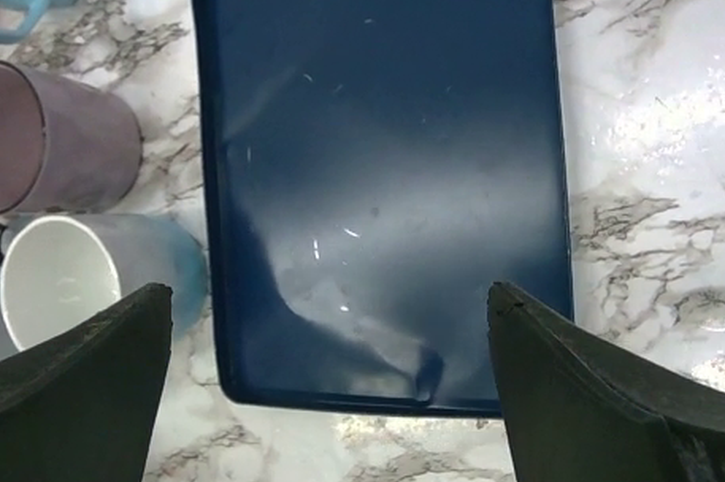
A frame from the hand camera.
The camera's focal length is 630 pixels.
Which side edge, left or right, could the white mug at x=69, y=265 reach only after the longer sideways trip?
right
To close up the packing gap between the gripper and the white mug, which direction should the white mug be pushed, as seen from the camera, right or left?
right
